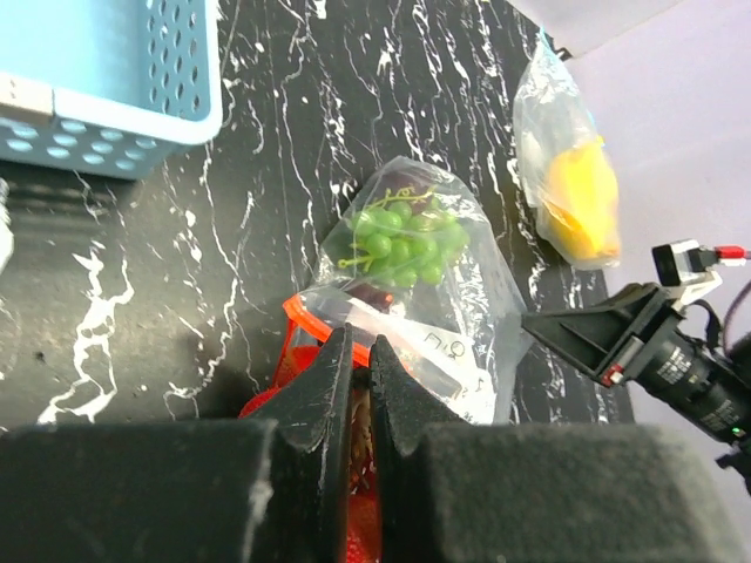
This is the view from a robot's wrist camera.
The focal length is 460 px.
how big is the bag at 567,176 lengthwise
Roughly is fine. Tell me briefly. Somewhere around 27 cm.
Between the basket and the bag at 567,176, which is further from where the shot was taken? Tell me briefly. the bag
